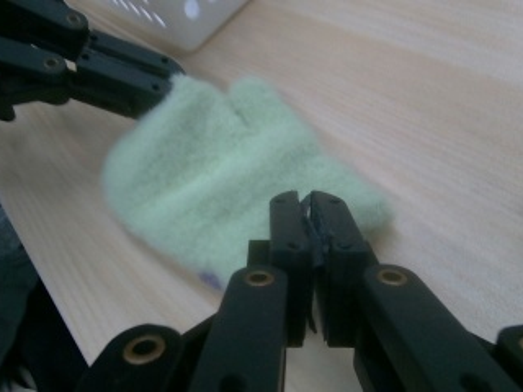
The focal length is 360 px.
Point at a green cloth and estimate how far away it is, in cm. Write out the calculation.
Pixel: (221, 151)
Edge pixels: (177, 258), (305, 124)
Apparent span = sqrt((305 - 177)^2 + (258 - 124)^2) = 185 px
Real span ≈ 7.1 cm
Distance from the camera = focal length * real span / apparent span = 360 * 7.1 / 185 = 13.8 cm
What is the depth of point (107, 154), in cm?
19.4
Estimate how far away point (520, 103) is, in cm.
13.2
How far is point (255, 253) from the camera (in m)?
0.081
